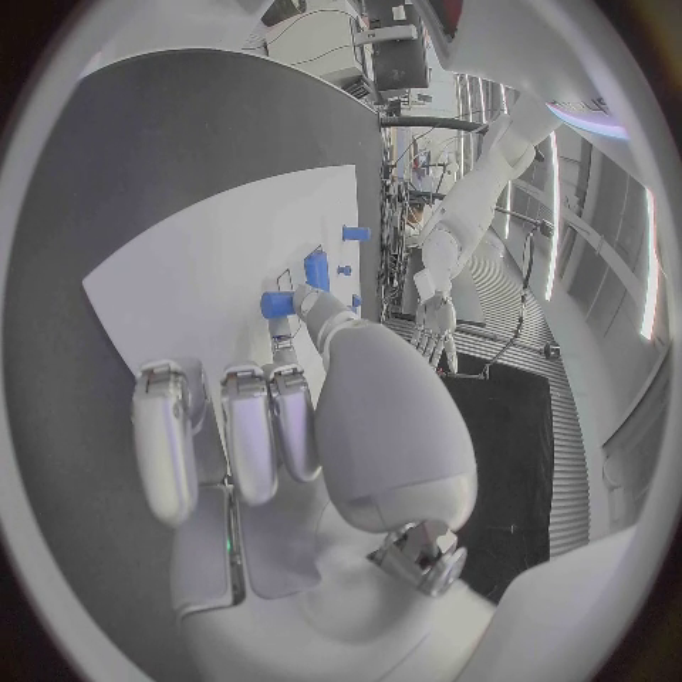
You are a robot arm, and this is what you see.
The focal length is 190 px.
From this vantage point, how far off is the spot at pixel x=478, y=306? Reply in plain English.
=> 66.5 cm or so.
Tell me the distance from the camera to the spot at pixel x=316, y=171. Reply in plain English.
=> It's roughly 19.8 cm from the lens.
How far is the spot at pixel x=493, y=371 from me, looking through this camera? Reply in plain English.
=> Somewhere near 101.9 cm.
